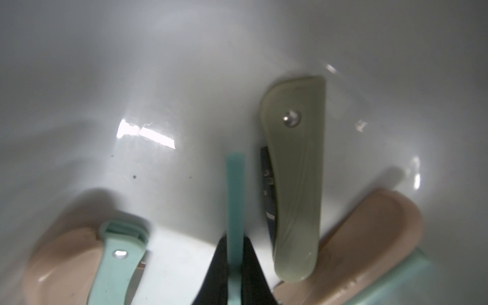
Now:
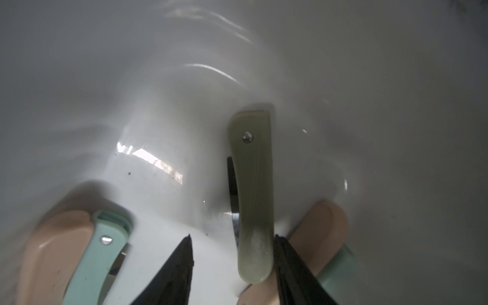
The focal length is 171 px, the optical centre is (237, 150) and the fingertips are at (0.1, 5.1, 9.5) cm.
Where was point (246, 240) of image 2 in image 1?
[285, 241]
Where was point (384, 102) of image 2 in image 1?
out of view
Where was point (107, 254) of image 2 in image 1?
[124, 267]
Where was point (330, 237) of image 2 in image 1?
[400, 241]
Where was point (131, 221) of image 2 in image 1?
[147, 229]
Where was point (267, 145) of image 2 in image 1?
[319, 129]
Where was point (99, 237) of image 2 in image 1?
[112, 252]
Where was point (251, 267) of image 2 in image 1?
[289, 266]
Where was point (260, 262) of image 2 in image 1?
[300, 261]
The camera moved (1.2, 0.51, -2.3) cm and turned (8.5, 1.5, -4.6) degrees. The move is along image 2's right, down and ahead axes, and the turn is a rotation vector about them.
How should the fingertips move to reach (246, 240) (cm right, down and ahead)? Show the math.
Match in image 1: (285, 241)
Lens distortion: small
Without the rotation = (285, 241) rotated by (-8.5, -1.5, 4.6) degrees = (276, 280)
Parallax in y = 280 - 240 = 40 px
Pixels from centre = 280 - 150 = 130 px
Depth = (focal length * move down - pixels from centre * move ahead) / parallax = (171 * 0.51 - 130 * (-2.3)) / 40 = (87.21 - (-299)) / 40 = 386.21 / 40 = 9.7 cm
Right of the camera: about 0.5 cm
Down from the camera: about 4.8 cm
From the fingertips = (right, down, depth) - fingertips = (0.5, 4.8, 9.7) - (0.1, 5.1, 9.5) = (0.4, -0.3, 0.2) cm
If I closed now, would that point be between the fingertips? yes
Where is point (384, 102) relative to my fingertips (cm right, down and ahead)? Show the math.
Match in image 1: out of view, so can't triangulate
Depth: about 8.6 cm
Right of the camera: about 7.4 cm
Down from the camera: about -2.2 cm
From the fingertips = (right, down, depth) - fingertips = (7.4, -2.2, 8.6) - (0.1, 5.1, 9.5) = (7.3, -7.3, -0.9) cm
If I closed now, would that point be between the fingertips? no
